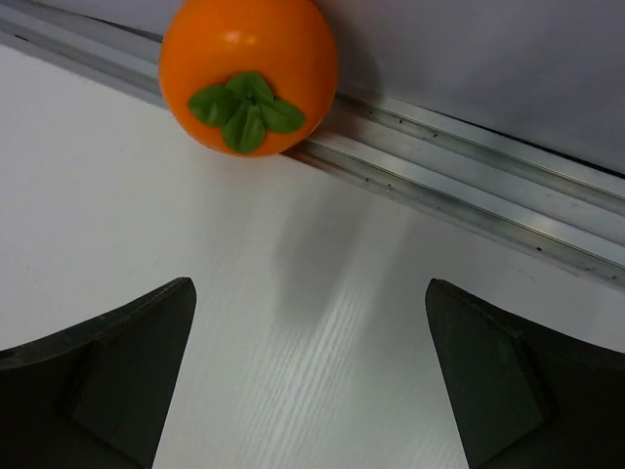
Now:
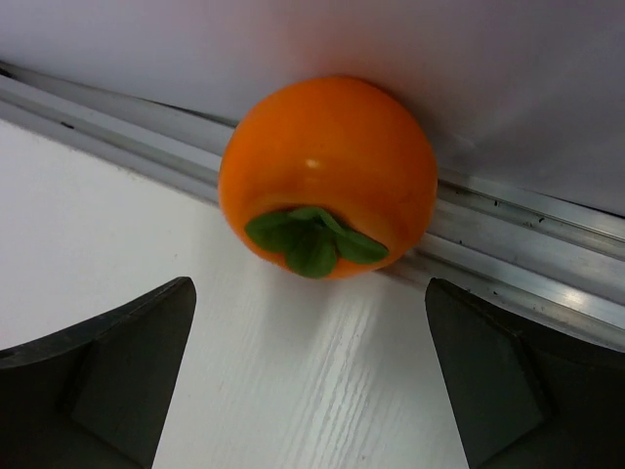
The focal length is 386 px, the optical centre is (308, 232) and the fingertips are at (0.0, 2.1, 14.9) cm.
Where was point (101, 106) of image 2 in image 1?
[52, 21]
